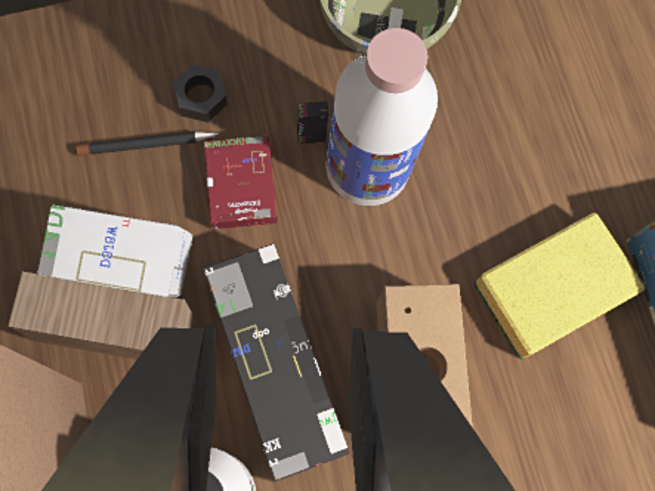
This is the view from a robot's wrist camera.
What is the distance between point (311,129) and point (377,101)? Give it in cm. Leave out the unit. 13
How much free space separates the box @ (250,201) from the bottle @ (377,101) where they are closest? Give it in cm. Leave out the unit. 4
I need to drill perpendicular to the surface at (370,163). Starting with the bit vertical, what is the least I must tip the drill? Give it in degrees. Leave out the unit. 90
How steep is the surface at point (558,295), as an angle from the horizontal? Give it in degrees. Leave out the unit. 0
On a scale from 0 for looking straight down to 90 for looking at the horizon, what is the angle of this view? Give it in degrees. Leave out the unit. 13
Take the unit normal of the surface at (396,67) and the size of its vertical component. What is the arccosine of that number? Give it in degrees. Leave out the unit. 0
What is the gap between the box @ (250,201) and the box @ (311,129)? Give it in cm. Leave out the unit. 2
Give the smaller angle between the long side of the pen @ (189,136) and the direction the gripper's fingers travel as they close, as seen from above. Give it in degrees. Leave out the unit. 8
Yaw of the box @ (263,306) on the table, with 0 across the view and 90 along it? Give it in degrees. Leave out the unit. 70
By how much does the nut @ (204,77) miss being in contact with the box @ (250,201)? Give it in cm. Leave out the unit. 2
